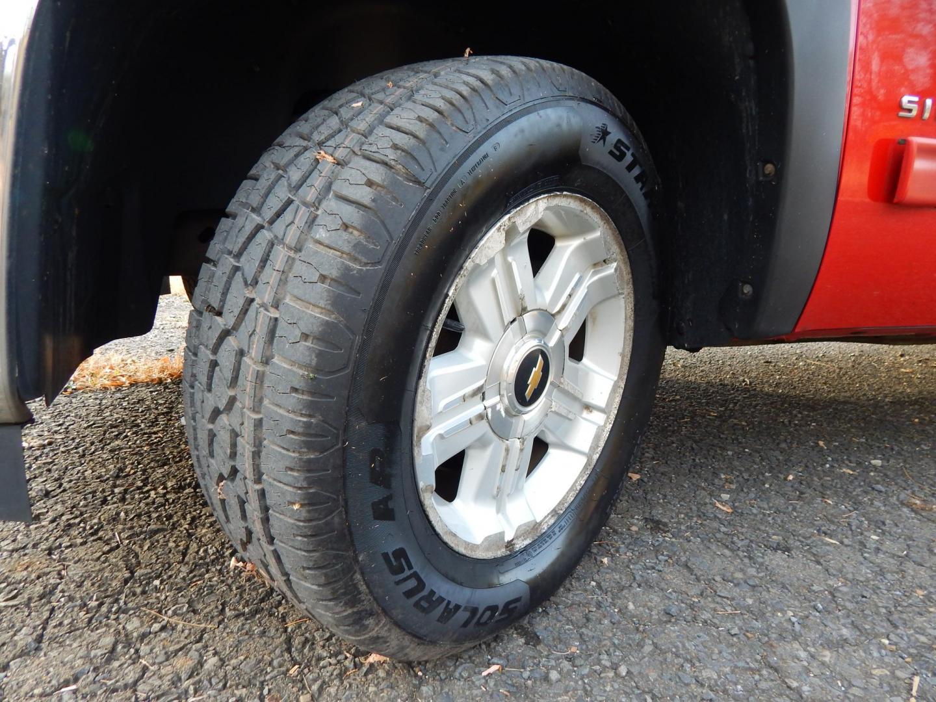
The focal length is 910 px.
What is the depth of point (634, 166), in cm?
128.1
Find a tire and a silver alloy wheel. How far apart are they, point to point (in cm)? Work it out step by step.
Tire: pixel (376, 324), depth ≈ 100.3 cm
Silver alloy wheel: pixel (523, 376), depth ≈ 125.3 cm
Gap in the image plane ≈ 19.0 cm
Depth gap = 125.3 - 100.3 = 25.0 cm
Straight-line distance = sqrt(gap in the image plane^2 + depth gap^2) = sqrt(19.0^2 + 25.0^2) = 31.4 cm
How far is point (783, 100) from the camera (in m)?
1.243
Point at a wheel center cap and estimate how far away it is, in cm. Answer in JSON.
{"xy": [526, 376], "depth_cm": 126.0}
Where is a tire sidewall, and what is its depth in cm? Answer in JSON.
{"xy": [404, 337], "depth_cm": 103.4}
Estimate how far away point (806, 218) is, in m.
1.299
